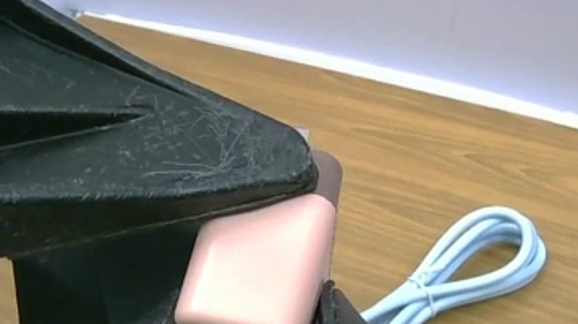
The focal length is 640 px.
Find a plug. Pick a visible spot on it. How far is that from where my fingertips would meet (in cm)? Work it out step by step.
Where the fingertips would meet: at (254, 308), depth: about 14.9 cm
Plug: at (255, 294), depth: about 12.3 cm
Ahead = object depth - fingertip depth = 12.3 - 14.9 = -2.6 cm
Right of the fingertips: about 0.1 cm
Down from the fingertips: about -0.6 cm
Distance = sqrt(ahead^2 + right^2 + down^2) = sqrt((-2.6)^2 + 0.1^2 + (-0.6)^2) = 2.7 cm
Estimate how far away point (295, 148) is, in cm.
13.1
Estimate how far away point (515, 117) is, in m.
0.54
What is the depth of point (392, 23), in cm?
57.3
